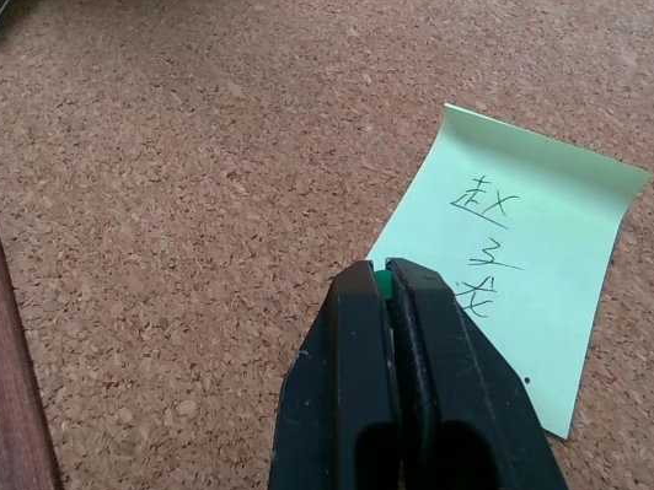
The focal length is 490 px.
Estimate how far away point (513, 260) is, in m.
0.116
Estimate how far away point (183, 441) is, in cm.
8.9
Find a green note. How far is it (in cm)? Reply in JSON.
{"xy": [512, 210], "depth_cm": 12.5}
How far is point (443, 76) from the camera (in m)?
0.156
